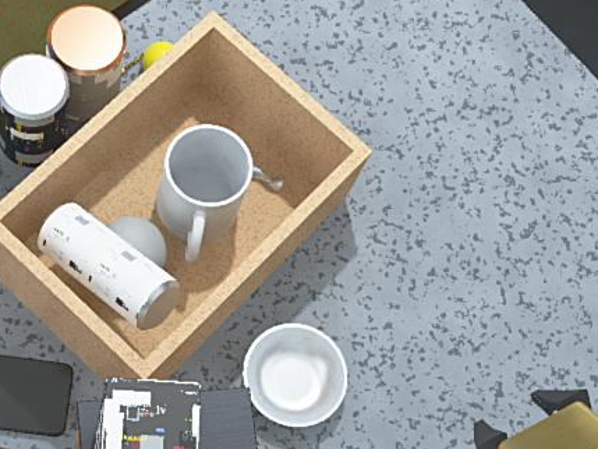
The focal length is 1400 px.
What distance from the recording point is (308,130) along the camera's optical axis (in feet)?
4.328

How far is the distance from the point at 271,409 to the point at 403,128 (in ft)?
1.074

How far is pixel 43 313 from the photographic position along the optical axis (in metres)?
1.269

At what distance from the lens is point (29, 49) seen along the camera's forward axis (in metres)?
2.217

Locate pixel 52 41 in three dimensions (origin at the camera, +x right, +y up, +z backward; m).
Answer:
(-0.227, 0.169, -1.281)

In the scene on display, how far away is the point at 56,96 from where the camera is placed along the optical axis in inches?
49.17

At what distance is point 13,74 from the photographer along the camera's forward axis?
49.18 inches

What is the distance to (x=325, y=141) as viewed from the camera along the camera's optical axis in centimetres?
131.1

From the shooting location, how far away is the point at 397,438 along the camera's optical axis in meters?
1.323

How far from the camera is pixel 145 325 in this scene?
3.975 feet

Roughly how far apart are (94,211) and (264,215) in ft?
0.544

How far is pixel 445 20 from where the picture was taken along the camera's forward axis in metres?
1.489

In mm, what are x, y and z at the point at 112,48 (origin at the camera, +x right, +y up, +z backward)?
(-173, 163, -1289)

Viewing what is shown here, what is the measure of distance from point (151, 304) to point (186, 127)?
25.5 cm

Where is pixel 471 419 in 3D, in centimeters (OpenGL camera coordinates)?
(16.1, -18.2, -134.3)
